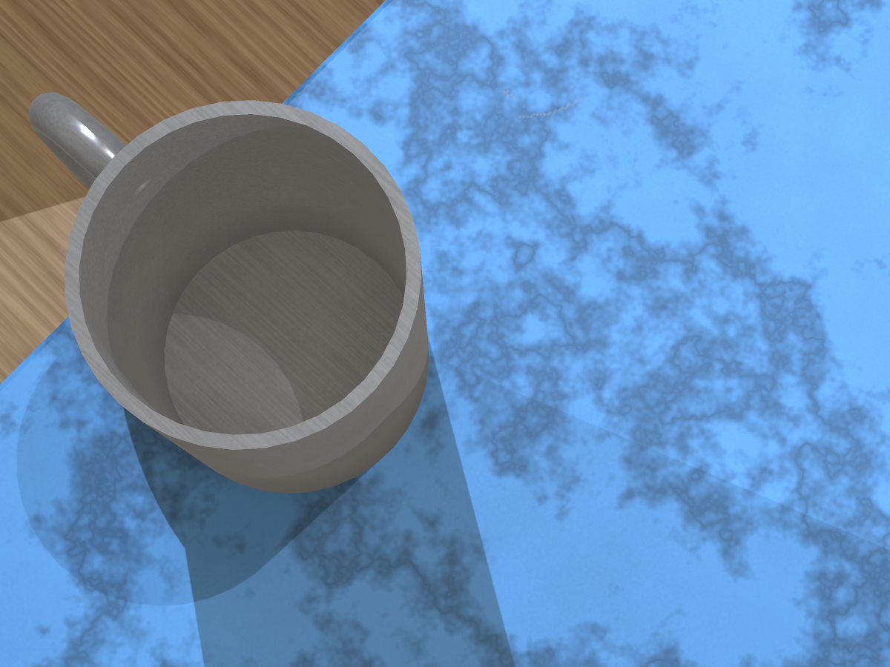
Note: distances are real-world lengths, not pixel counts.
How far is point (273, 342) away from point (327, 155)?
0.308 ft

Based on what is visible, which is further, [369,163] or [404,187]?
[404,187]

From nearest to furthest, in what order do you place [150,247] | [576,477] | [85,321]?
1. [85,321]
2. [150,247]
3. [576,477]

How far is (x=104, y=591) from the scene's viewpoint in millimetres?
448

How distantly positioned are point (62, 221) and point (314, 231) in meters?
1.014

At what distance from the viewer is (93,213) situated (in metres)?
0.355

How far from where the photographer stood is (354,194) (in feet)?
1.296

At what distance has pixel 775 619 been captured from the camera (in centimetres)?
44.6

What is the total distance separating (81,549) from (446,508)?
96mm

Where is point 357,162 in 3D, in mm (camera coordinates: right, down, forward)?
(-18, -36, 360)

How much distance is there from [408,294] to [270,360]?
0.112 meters

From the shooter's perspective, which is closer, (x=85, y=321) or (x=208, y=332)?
(x=85, y=321)

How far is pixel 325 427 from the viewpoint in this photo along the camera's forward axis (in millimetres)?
346

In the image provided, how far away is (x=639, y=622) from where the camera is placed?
0.446 meters

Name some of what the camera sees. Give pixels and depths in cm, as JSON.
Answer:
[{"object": "mug", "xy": [246, 287], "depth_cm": 45.8}]

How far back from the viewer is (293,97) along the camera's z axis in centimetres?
47.1

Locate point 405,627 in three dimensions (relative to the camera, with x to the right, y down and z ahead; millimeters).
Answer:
(-10, 76, 446)

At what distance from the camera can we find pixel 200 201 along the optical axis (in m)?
0.410
